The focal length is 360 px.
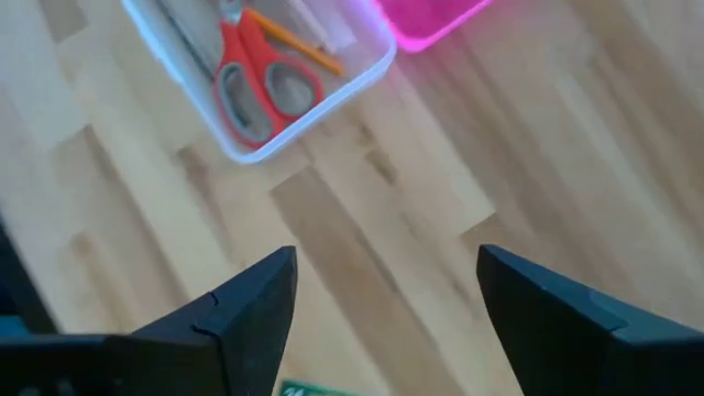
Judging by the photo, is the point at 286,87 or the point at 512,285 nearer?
the point at 512,285

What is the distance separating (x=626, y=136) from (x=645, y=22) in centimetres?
8.7

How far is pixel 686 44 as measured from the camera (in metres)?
0.260

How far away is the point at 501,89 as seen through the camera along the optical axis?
10.34 inches

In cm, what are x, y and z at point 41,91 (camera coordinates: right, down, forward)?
(-24.5, -8.3, 27.3)

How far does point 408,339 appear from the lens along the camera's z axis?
25.4 cm

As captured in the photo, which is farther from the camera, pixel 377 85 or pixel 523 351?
pixel 377 85

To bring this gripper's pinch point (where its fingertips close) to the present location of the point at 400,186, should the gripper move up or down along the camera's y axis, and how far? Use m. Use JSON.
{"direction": "up", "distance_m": 0.028}

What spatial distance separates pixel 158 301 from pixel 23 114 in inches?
7.07

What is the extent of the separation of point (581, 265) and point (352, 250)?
16.4 cm

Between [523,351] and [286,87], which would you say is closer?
[523,351]

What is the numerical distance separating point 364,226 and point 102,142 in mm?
209

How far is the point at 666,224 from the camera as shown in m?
0.253

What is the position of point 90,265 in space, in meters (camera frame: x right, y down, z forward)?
(-0.199, 0.049, 0.264)

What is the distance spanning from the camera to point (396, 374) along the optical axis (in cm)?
25.3

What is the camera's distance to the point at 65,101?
0.894 feet

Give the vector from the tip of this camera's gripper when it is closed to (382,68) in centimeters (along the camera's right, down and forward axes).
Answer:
(0.5, -10.4, 12.4)

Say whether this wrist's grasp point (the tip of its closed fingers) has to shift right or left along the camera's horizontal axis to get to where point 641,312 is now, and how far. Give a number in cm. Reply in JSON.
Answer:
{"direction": "right", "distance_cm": 4.2}

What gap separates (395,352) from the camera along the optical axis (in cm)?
25.4

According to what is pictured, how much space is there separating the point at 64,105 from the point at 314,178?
0.203 m

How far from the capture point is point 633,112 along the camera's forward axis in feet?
0.848

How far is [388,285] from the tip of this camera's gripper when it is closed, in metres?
0.154

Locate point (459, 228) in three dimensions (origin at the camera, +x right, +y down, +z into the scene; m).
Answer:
(0.073, 0.020, 0.258)

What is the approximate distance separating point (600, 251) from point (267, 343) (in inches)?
10.19

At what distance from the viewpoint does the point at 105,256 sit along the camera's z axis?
26.4 centimetres
